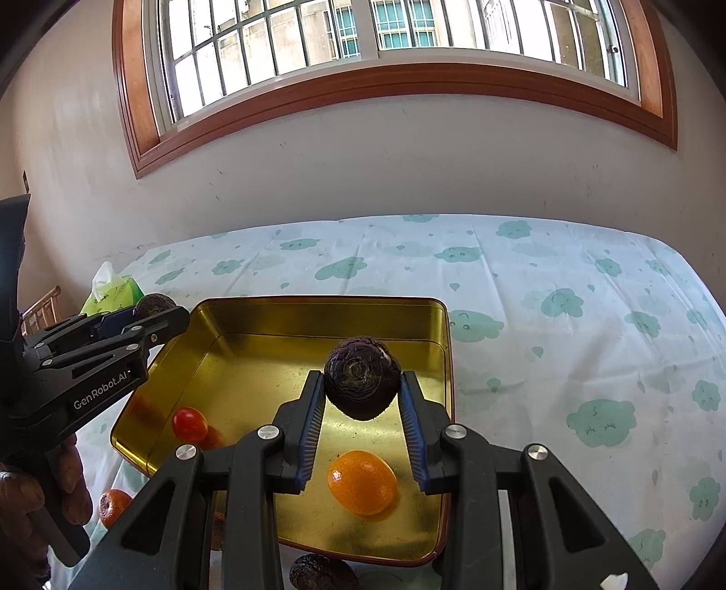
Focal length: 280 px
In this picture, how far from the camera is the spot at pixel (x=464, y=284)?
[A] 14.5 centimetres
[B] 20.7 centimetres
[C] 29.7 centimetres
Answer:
C
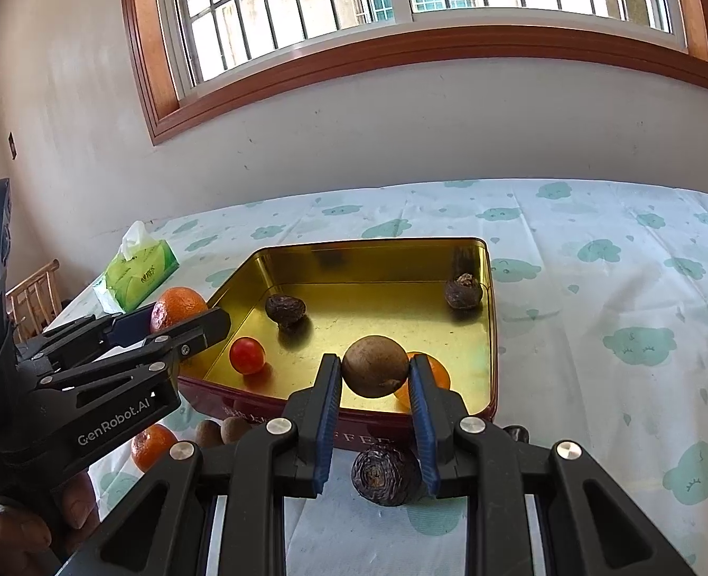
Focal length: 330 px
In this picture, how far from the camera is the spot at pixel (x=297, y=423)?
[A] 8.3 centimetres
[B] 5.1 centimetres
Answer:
A
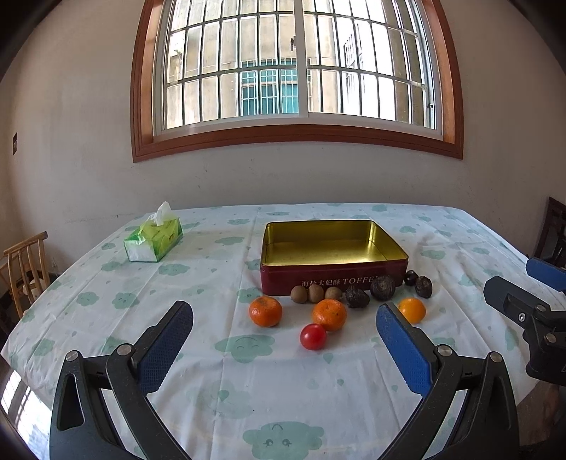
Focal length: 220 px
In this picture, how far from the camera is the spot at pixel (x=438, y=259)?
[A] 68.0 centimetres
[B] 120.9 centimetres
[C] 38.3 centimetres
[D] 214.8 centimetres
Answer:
C
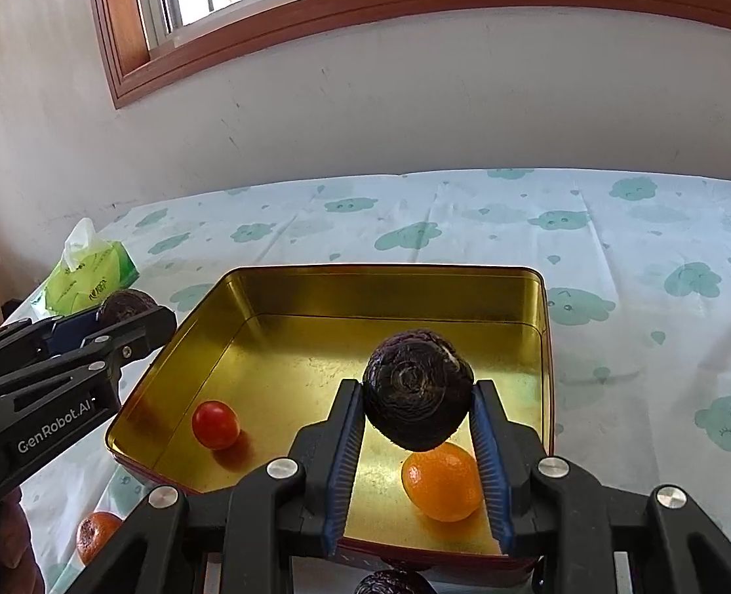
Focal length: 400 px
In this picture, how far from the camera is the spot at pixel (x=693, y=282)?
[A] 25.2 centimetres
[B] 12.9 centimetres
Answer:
A
